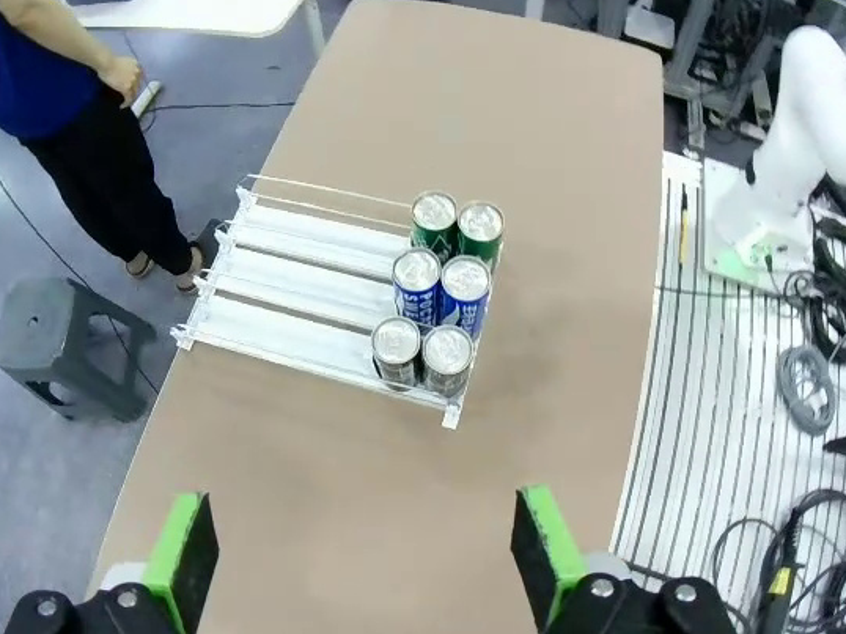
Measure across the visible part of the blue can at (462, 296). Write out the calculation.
Actual size ≈ 4.7 cm
Edges: (442, 295), (488, 298)
Apparent size = √((488 - 442)² + (298 - 295)²) = 46 px
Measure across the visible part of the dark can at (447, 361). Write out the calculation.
Actual size ≈ 4.8 cm
Edges: (423, 361), (470, 361)
Apparent size = 470 - 423 = 47 px
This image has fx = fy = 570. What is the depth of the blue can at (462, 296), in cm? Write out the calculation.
Distance = focal length × actual size / apparent size = 570 × 4.7 / 46 = 58.2 cm
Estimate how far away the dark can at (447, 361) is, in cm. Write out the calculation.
Distance = focal length × actual size / apparent size = 570 × 4.8 / 47 = 58.2 cm
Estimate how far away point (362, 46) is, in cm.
92.2
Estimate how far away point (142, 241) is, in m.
1.465
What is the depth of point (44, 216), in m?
1.992
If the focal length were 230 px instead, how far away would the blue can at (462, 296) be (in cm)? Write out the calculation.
Distance = focal length × actual size / apparent size = 230 × 4.7 / 46 = 23.5 cm
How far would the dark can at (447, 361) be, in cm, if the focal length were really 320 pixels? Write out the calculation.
Distance = focal length × actual size / apparent size = 320 × 4.8 / 47 = 32.7 cm
